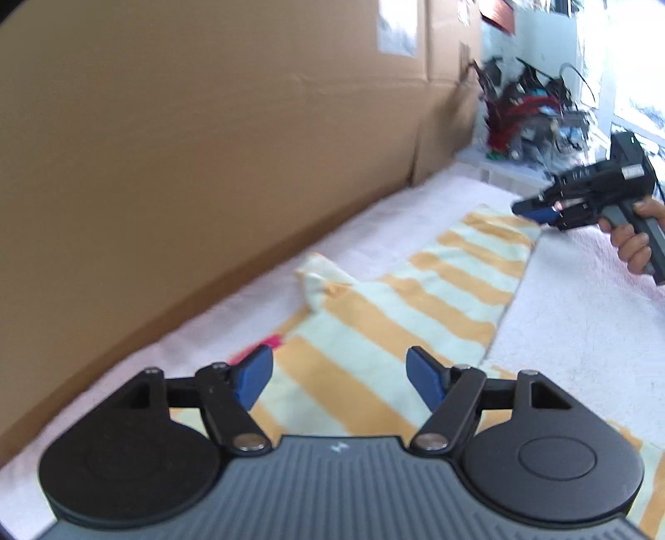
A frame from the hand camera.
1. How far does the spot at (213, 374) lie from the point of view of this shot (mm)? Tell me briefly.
Roughly 90 millimeters.
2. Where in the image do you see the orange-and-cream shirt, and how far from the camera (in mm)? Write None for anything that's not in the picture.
(416, 299), 236 millimeters
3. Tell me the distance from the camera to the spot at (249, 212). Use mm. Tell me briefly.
Close to 237 millimeters.
